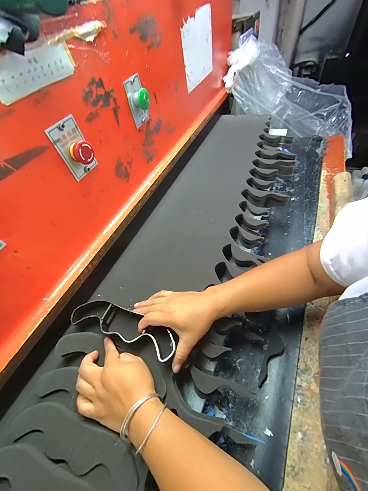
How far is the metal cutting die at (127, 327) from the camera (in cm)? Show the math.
Endpoints: (75, 308), (175, 351)
Real size ≈ 20.4 cm
Size in pixels = √((175 − 75)² + (351 − 308)²) = 109 px
Focal length ≈ 200 px
Distance = focal length × real size ÷ size in pixels = 200 × 20.4 ÷ 109 = 37.4 cm
